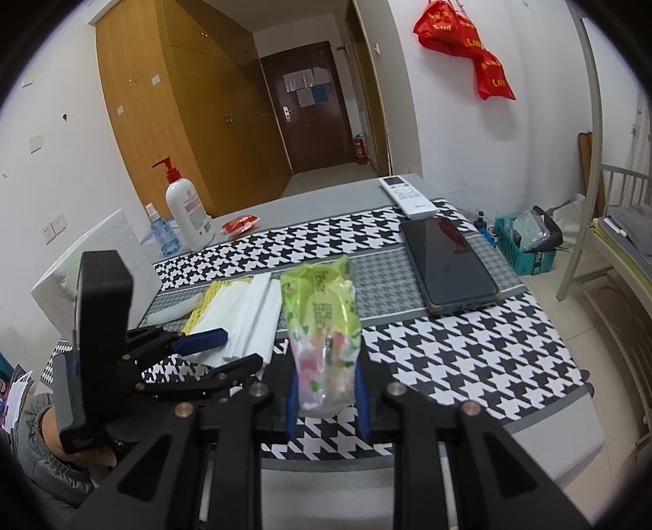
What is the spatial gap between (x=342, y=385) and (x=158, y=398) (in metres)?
0.122

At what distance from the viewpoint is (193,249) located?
0.448 meters

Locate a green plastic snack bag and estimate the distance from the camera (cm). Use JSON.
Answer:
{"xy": [324, 322], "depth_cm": 11.1}

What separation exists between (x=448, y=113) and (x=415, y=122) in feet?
0.646

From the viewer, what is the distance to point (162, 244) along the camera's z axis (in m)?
0.476

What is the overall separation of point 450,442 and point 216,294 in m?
0.293

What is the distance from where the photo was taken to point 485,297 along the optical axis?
0.641 feet

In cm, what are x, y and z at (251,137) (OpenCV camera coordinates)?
(-76.4, -143.8, 218.8)

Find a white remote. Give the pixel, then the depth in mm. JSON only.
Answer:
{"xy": [408, 196], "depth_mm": 380}

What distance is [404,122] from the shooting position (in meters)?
1.234

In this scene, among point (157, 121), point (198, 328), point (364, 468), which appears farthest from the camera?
point (157, 121)

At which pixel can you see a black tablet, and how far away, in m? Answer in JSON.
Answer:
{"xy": [444, 261], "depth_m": 0.249}

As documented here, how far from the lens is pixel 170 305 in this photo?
33.0cm

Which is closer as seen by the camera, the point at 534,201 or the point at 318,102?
the point at 534,201

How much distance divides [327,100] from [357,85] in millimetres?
742

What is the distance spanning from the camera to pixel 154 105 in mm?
988

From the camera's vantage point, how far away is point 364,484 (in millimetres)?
118

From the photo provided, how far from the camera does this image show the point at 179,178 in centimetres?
38.9

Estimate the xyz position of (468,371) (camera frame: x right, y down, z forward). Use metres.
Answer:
(0.111, 0.073, 0.162)

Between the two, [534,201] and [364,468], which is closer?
[364,468]
